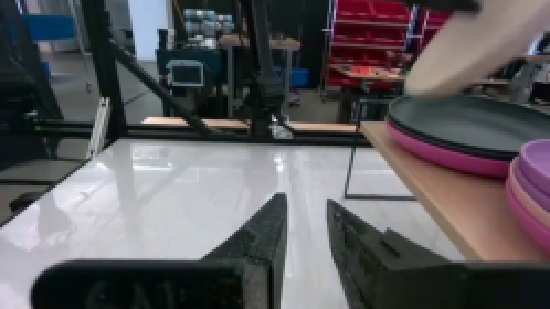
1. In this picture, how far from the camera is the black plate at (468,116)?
0.386 m
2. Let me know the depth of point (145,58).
4.392 m
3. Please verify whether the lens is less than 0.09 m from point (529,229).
nope
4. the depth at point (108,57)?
0.596 m
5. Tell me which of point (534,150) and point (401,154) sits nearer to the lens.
point (534,150)
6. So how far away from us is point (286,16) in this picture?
3.581 m
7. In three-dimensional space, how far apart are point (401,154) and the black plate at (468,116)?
0.140 m
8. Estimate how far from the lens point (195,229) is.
0.408 m
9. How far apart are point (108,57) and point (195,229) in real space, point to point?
0.444 m
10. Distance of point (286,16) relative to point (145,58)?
2.358 m
